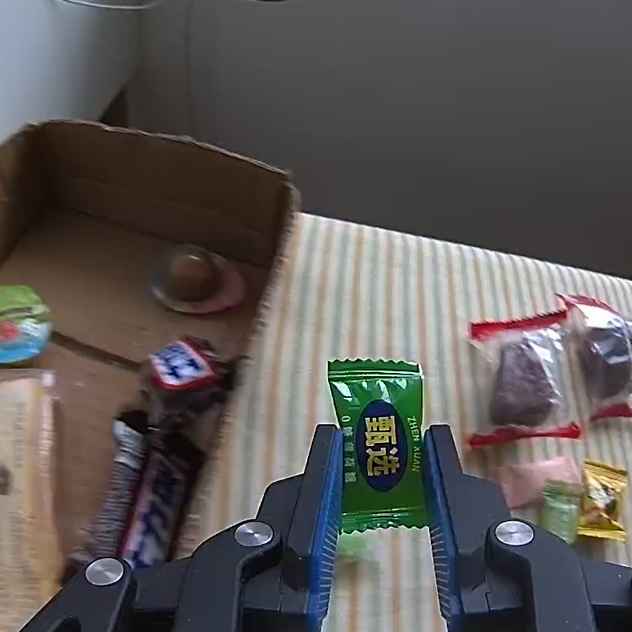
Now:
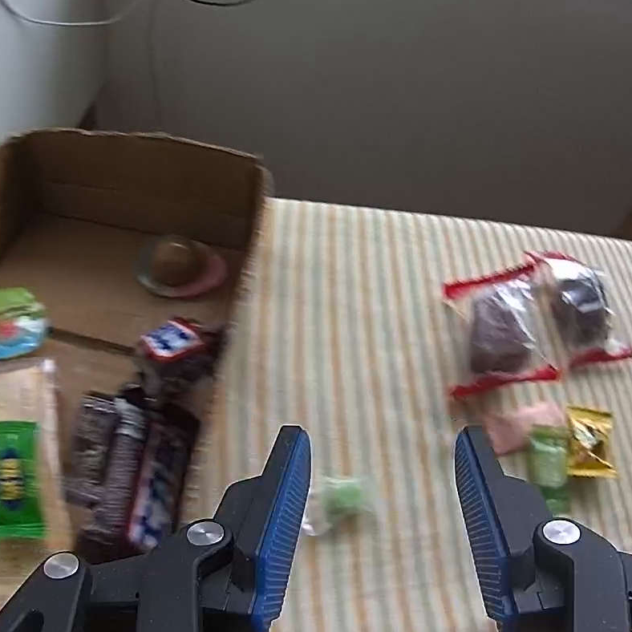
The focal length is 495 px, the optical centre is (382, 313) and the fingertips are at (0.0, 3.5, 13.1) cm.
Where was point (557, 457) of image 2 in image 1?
[569, 515]
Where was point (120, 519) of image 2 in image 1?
[111, 552]
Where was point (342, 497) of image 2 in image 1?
[345, 545]
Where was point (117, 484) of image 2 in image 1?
[110, 516]
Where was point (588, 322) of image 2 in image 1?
[614, 375]
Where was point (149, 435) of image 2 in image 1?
[148, 465]
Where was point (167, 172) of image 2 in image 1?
[189, 178]
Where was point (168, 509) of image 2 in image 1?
[162, 545]
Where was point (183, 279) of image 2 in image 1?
[198, 295]
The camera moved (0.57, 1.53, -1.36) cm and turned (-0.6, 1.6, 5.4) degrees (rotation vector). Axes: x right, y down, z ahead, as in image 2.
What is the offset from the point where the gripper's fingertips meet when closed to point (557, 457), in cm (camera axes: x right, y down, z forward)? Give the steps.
Match in image 1: (569, 515)
Lens distortion: too large to triangulate
Depth ≈ 23.7 cm
Right of the camera ≈ 9.1 cm
Down from the camera ≈ 7.4 cm
From the fingertips = (right, down, depth) - fingertips = (9.1, 7.4, 23.7) - (0.0, 3.5, 13.1) = (9.1, 3.9, 10.6) cm
Is that point where the fingertips would close? no
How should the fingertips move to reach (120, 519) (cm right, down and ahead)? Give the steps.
Match in image 1: (111, 552)
Lens distortion: too large to triangulate
Depth ≈ 14.8 cm
Right of the camera ≈ -9.4 cm
Down from the camera ≈ 7.3 cm
From the fingertips = (right, down, depth) - fingertips = (-9.4, 7.3, 14.8) - (0.0, 3.5, 13.1) = (-9.4, 3.8, 1.7) cm
Is that point where the fingertips would close? no
